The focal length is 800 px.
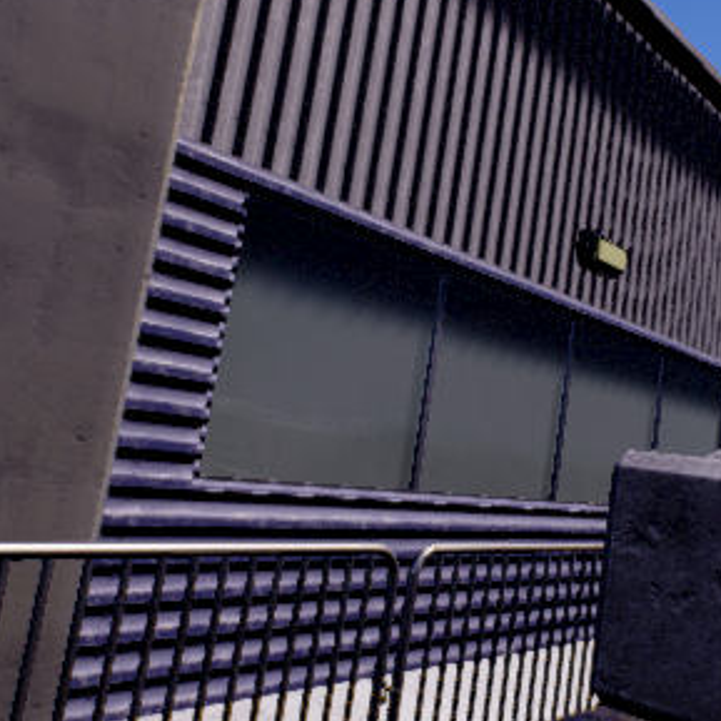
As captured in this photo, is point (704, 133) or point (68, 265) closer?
point (68, 265)

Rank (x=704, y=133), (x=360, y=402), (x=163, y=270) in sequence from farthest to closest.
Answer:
1. (x=704, y=133)
2. (x=360, y=402)
3. (x=163, y=270)

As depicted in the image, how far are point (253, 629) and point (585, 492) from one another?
3.13 meters

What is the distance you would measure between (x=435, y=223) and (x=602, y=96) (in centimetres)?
223

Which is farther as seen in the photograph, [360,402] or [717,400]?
[717,400]

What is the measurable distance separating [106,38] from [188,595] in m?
2.28

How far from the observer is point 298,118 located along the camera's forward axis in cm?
423

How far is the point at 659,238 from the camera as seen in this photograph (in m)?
6.68

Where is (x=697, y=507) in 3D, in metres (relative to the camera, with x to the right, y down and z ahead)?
(1.26, 0.55, 2.80)

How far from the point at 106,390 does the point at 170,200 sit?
0.93 meters

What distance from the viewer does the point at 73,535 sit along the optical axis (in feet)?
11.1

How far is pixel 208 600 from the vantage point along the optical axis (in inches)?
158

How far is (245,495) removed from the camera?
13.5 ft

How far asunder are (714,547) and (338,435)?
236 centimetres

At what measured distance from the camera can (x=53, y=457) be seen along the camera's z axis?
3329mm

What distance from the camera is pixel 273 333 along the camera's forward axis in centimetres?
433

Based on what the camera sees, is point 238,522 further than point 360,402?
No

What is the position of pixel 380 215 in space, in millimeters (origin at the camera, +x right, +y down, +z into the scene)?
(147, -832, 4606)

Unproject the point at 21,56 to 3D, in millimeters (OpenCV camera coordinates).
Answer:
(-1202, -1124, 3201)

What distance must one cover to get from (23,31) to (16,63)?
13cm

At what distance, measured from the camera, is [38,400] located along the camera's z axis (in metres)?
3.29

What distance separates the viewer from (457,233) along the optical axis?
502 cm

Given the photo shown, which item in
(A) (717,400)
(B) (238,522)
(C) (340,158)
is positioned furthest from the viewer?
(A) (717,400)
